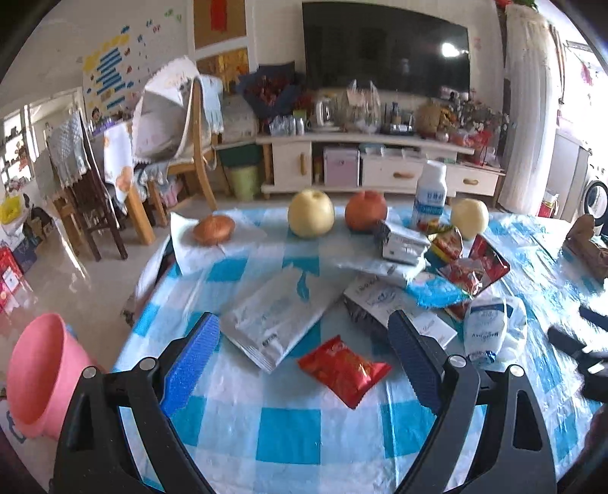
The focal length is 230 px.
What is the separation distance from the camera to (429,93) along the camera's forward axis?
1.187m

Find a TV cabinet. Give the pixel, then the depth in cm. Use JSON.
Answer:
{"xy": [380, 163], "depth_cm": 129.7}

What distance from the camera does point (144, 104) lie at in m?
0.815

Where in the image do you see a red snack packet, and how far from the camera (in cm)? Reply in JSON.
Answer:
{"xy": [344, 369], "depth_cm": 18.6}

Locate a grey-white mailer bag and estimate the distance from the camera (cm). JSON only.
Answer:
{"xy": [277, 315], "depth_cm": 25.1}

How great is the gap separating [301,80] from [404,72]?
70.5 centimetres

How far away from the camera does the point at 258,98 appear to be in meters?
1.152

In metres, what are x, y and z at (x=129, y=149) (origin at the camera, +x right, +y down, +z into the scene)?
(-0.954, -0.556, 0.910)

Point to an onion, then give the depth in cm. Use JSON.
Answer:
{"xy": [213, 229], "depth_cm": 37.4}

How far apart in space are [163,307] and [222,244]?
0.506 feet

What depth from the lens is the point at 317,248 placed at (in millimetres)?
366

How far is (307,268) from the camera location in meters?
0.329

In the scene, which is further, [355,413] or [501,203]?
[501,203]

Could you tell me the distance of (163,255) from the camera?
0.351m

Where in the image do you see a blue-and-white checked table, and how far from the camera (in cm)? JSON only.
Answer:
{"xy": [289, 433], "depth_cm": 15.6}

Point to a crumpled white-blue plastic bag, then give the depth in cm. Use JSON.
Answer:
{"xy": [490, 327], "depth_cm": 19.1}

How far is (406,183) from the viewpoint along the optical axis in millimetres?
1351

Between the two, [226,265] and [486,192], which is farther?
[486,192]

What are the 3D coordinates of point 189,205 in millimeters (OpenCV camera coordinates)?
(-889, -357, 1611)

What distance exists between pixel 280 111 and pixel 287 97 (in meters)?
0.105

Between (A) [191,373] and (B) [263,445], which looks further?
(B) [263,445]

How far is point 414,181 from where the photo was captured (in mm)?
1338

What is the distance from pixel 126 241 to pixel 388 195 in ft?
6.070
